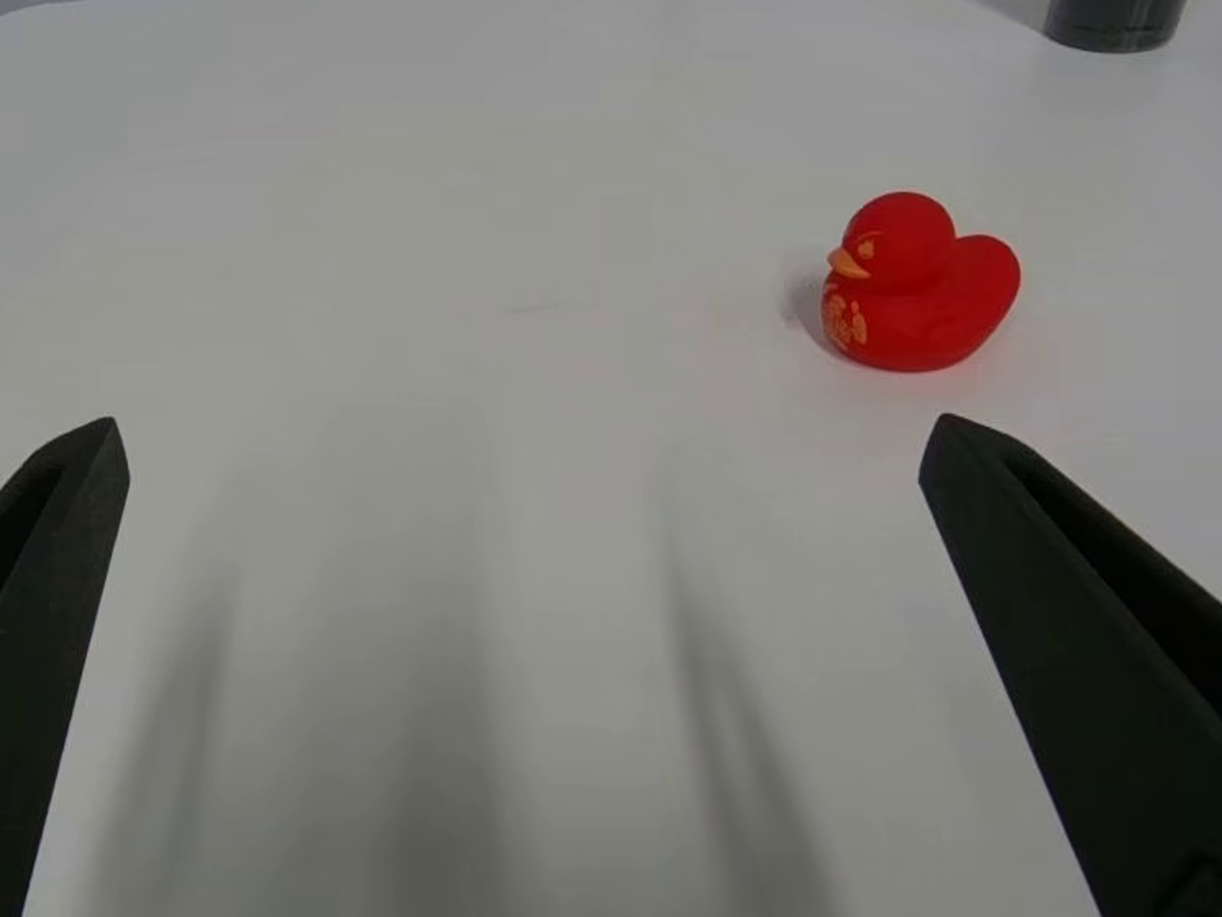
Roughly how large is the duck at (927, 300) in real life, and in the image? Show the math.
Actual span ≈ 4.5 cm
Opposite edges: (838, 245), (986, 337)
Span in pixels = sqrt((986 - 838)^2 + (337 - 245)^2) = 174 px
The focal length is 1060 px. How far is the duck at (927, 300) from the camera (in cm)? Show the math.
Distance from the camera = focal length * actual span / span in pixels = 1060 * 4.5 / 174 = 27.4 cm
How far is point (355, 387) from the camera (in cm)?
30.0
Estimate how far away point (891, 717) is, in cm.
20.7
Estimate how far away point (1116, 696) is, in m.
0.09
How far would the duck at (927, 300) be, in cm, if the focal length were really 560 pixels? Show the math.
Distance from the camera = focal length * actual span / span in pixels = 560 * 4.5 / 174 = 14.5 cm
